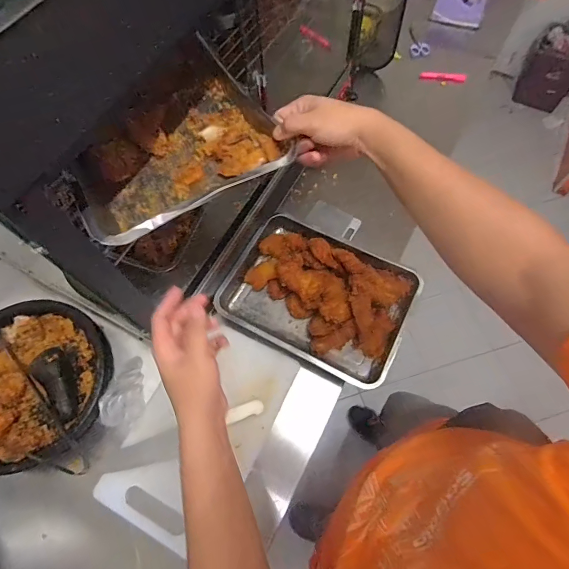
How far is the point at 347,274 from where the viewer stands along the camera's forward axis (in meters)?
0.80

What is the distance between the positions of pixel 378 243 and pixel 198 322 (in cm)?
70.4

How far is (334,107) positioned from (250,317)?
500 mm

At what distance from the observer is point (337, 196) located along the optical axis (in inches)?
39.69

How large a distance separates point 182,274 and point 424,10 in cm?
143.1

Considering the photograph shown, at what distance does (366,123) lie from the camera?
0.45 m

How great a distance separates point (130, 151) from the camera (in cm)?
52.1

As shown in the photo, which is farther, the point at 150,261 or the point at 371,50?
the point at 371,50

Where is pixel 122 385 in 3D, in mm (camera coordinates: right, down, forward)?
(-316, 197, 735)

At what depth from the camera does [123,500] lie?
70.6 centimetres

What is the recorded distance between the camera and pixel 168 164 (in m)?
0.54

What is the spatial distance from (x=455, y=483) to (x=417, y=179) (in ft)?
1.03

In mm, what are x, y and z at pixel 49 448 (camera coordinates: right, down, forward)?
(-446, 312, 716)

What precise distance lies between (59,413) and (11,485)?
25.1 cm

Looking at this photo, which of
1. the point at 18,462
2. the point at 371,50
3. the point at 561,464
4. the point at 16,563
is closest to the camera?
the point at 561,464

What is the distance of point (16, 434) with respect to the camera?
2.309 ft

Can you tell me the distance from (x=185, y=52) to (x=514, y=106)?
7.279 feet

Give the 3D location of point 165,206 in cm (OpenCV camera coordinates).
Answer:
(-15.7, -10.3, 49.9)

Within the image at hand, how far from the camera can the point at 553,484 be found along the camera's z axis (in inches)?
9.72

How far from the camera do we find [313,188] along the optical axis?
3.205 feet

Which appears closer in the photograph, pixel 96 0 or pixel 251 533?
pixel 251 533

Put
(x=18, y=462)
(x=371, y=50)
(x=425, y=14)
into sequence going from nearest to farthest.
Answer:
(x=18, y=462) → (x=371, y=50) → (x=425, y=14)
